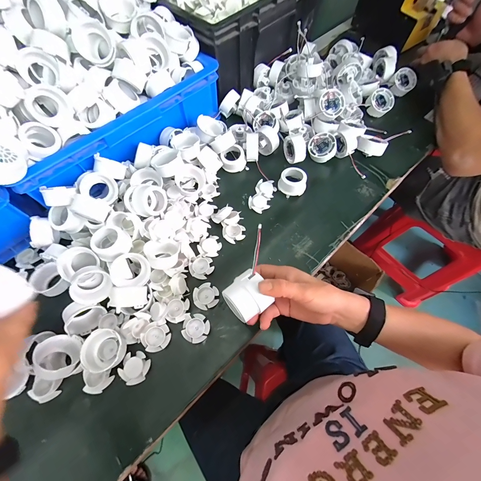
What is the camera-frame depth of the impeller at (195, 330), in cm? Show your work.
Edge pixels: (195, 313), (195, 344)
Actual span parallel to the image plane ≈ 4.6 cm
Span in pixels = 344 − 313 = 31 px
Focal length ≈ 240 px
Distance from the camera = focal length × actual span / span in pixels = 240 × 4.6 / 31 = 35.6 cm
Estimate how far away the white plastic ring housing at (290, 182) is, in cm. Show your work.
Edge pixels: (292, 167), (292, 196)
Actual span parallel to the image plane ≈ 5.6 cm
Span in pixels = 196 − 167 = 29 px
Distance from the camera = focal length × actual span / span in pixels = 240 × 5.6 / 29 = 46.3 cm
